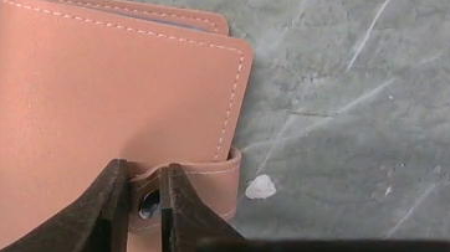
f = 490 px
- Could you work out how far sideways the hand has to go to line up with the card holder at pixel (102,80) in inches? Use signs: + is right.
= -0.6
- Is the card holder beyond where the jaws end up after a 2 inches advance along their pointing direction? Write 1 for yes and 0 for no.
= 0
